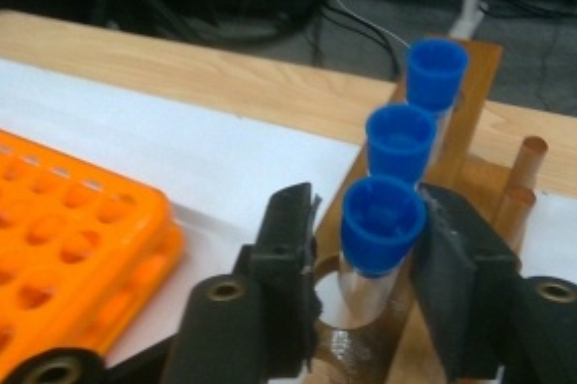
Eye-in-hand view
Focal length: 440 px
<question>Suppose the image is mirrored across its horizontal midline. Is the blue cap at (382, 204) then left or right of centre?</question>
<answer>right</answer>
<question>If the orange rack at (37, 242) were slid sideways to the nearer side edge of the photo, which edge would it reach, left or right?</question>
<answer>left</answer>
